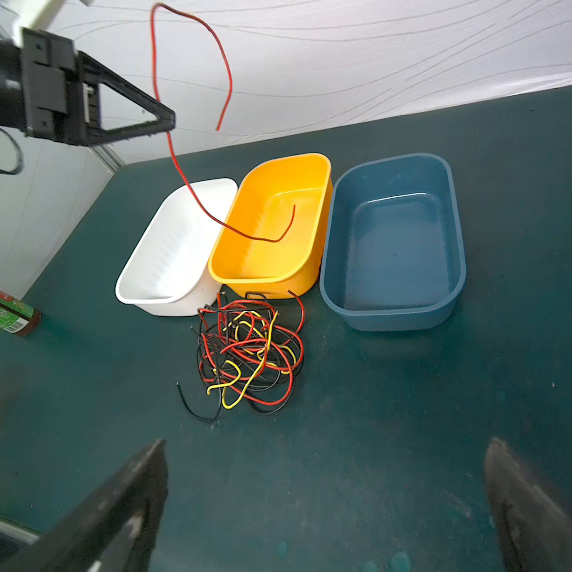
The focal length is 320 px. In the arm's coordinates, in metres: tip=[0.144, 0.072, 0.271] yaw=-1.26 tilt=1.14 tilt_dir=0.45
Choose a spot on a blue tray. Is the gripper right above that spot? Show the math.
Blue tray: at (394, 263)
Spot straight below the gripper: (408, 511)
Error right in the image ≈ 0.026 m (measured in the arm's xy plane; from this camera angle, the point appears left of the landing spot)
Error up in the image ≈ 0.265 m
Image right, in the arm's axes = (cos(yaw), sin(yaw)) = (cos(-1.26), sin(-1.26)) = (0.306, -0.952)
Image up, in the arm's axes = (-sin(yaw), cos(yaw)) = (0.952, 0.306)
Move = error right × image right + error up × image up = 0.026 × (0.306, -0.952) + 0.265 × (0.952, 0.306) = (0.260, 0.056) m
New position = tip + move = (0.144, 0.072) + (0.260, 0.056) = (0.404, 0.128) m
Length of the move = √(0.260² + 0.056²) = 0.266 m
Lined up (within 0.02 m)? 0.266 ≥ 0.02, so no
